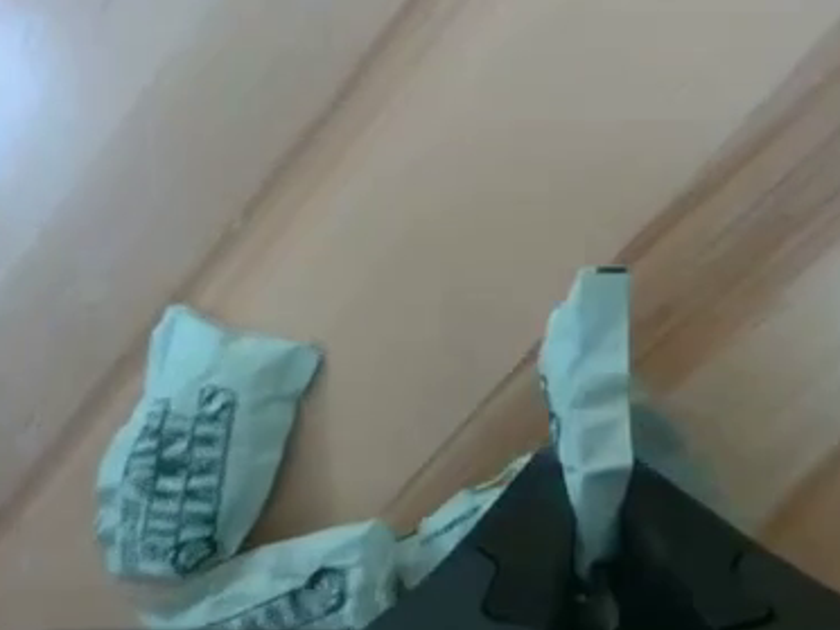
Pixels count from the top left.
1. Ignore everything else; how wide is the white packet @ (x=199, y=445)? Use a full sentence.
The width across the white packet @ (x=199, y=445) works out to 1.1 inches.
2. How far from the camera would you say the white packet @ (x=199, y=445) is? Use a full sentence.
The depth of the white packet @ (x=199, y=445) is 4.9 inches.
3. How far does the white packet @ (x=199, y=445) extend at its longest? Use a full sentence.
The actual length of the white packet @ (x=199, y=445) is close to 1.8 inches.
